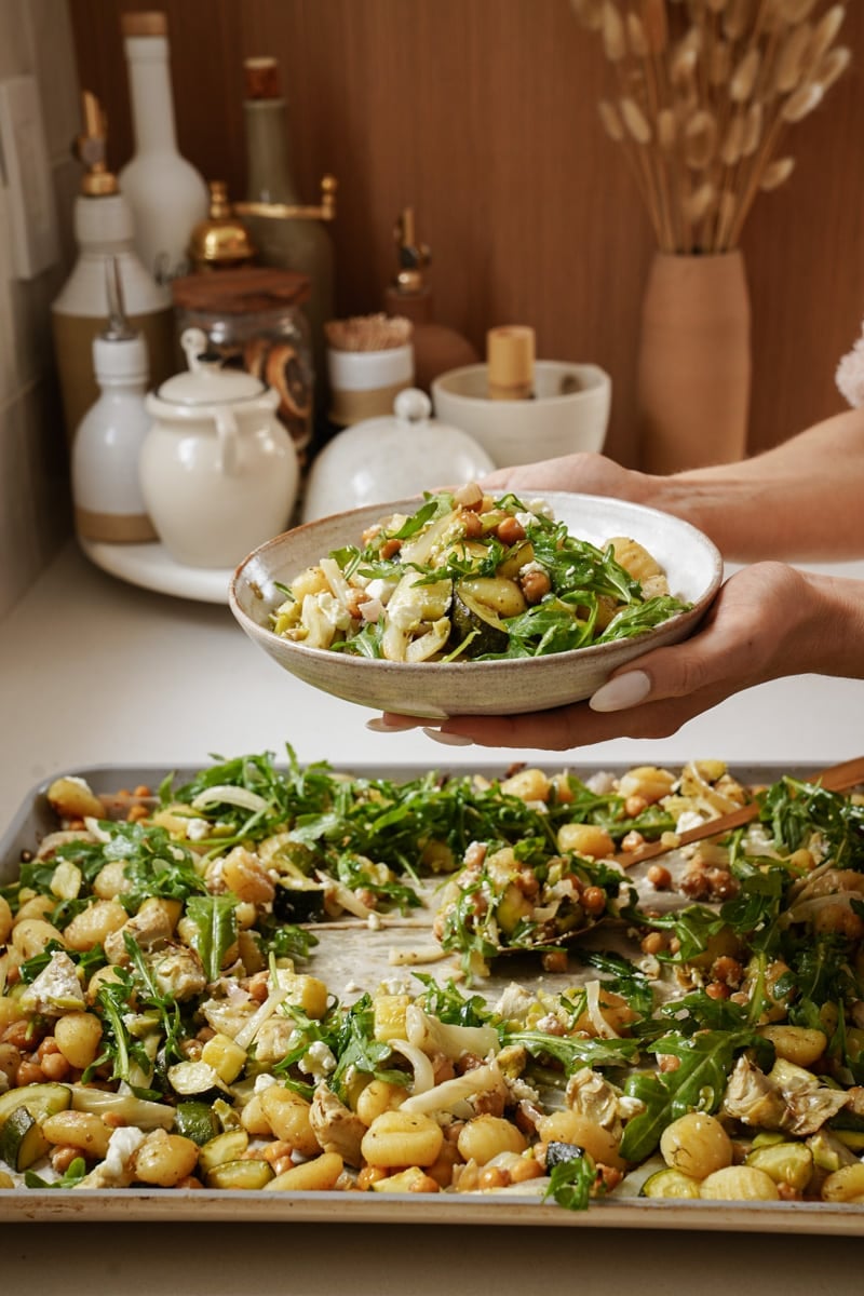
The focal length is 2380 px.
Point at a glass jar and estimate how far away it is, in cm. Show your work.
Position in the image: (257, 333)
Endpoints: (213, 273), (311, 447)
Size in the image = √((311 - 213)² + (447 - 273)²) = 200 px
Physical size ≈ 12.6 cm
Distance = focal length × physical size / size in the image = 2380 × 12.6 / 200 = 149.9 cm
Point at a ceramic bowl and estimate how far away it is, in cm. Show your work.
Position in the image: (473, 678)
Endpoints: (252, 635), (718, 589)
Size in the image = √((718 - 252)² + (635 - 589)²) = 468 px
Physical size ≈ 20.3 cm
Distance = focal length × physical size / size in the image = 2380 × 20.3 / 468 = 103.2 cm
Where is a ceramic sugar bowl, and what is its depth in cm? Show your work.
Position in the image: (216, 461)
Endpoints: (199, 329), (225, 565)
Size in the image = √((225 - 199)² + (565 - 329)²) = 237 px
Physical size ≈ 14.4 cm
Distance = focal length × physical size / size in the image = 2380 × 14.4 / 237 = 144.6 cm
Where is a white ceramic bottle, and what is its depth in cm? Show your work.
Position in the image: (92, 280)
Endpoints: (69, 443), (86, 91)
Size in the image = √((86 - 69)² + (443 - 91)²) = 352 px
Physical size ≈ 22.6 cm
Distance = focal length × physical size / size in the image = 2380 × 22.6 / 352 = 152.8 cm
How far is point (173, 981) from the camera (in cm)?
107.6
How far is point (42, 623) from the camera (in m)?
1.494
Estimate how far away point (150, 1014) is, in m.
1.065
